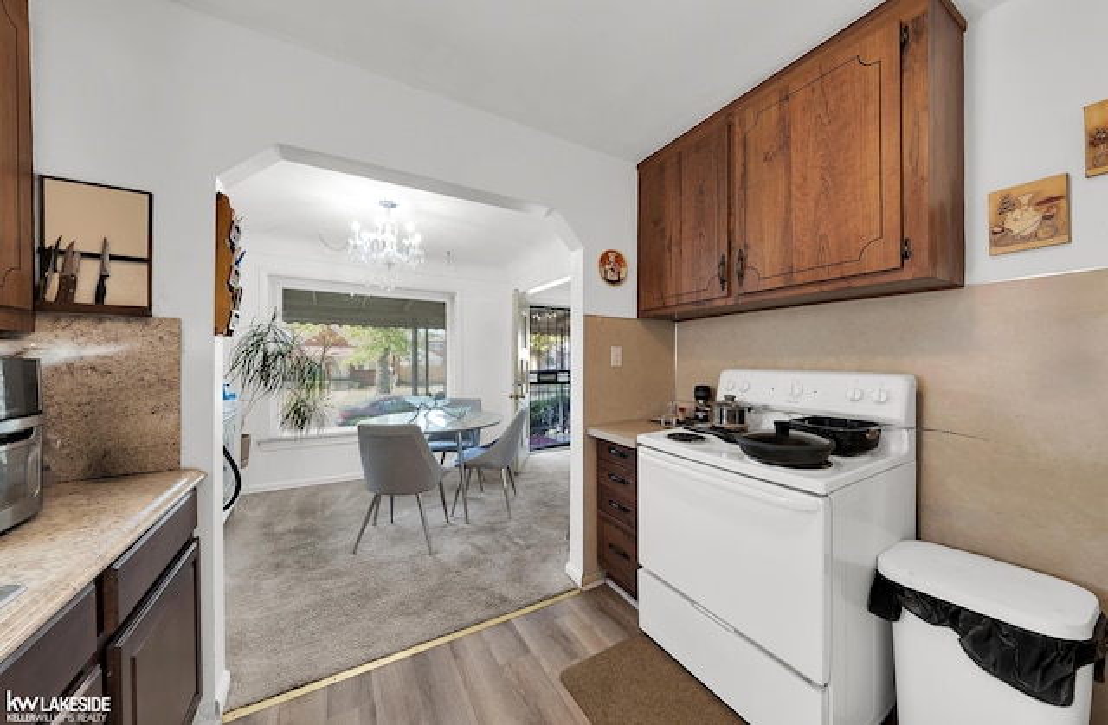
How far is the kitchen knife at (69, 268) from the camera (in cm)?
114.0
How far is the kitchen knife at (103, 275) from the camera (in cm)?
119.1
